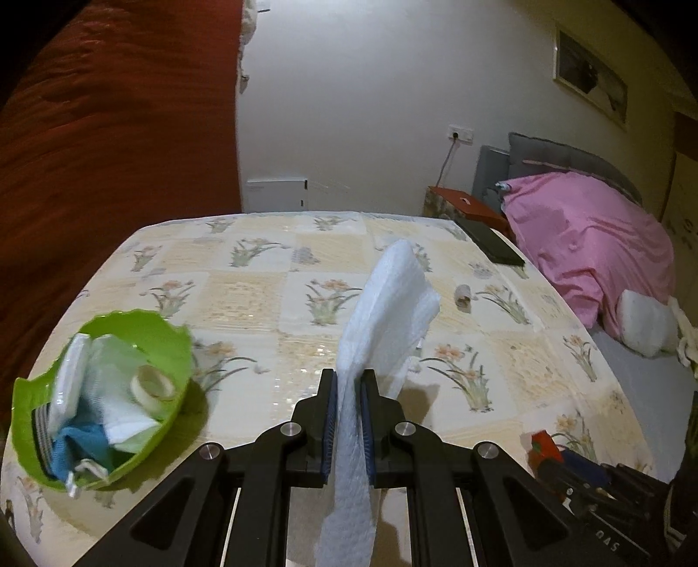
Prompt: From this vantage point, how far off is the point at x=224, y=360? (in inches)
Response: Approximately 8.6 in

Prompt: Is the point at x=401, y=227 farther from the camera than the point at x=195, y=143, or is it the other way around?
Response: The point at x=195, y=143

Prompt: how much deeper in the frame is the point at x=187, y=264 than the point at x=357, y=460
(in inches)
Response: Approximately 8.6 in

